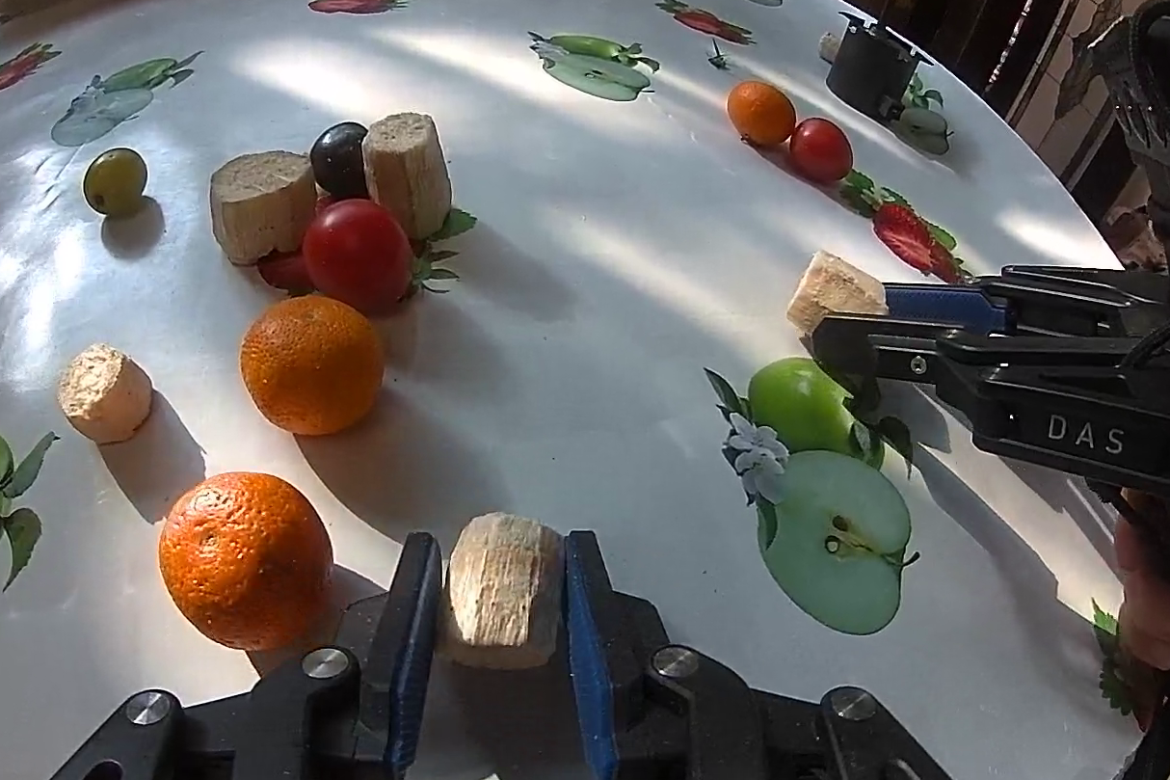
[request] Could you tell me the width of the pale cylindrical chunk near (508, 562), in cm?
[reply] Roughly 2.2 cm
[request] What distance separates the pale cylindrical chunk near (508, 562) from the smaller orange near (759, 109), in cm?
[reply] Roughly 25.2 cm
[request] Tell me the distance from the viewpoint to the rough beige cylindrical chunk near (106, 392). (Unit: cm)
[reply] Roughly 12.7 cm
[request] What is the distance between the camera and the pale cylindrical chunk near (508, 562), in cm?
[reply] Roughly 10.9 cm
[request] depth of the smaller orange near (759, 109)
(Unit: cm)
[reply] Roughly 24.5 cm
